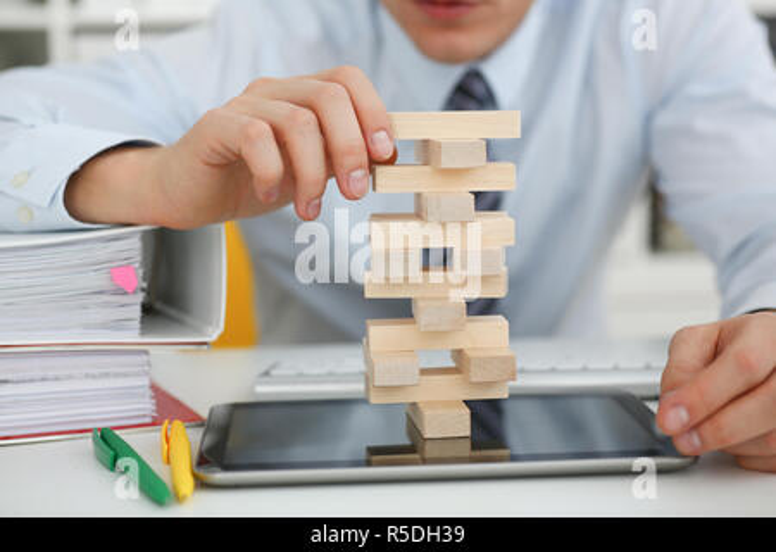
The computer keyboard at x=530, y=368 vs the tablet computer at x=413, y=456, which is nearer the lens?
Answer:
the tablet computer
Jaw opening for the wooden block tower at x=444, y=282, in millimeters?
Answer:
~69 millimeters
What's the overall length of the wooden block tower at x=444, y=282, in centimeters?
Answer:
~16.7 centimeters
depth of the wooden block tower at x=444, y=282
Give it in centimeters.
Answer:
~64.9 centimeters
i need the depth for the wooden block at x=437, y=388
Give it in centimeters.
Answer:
~66.8 centimeters
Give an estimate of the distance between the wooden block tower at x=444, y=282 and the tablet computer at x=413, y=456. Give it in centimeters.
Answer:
~9.0 centimeters
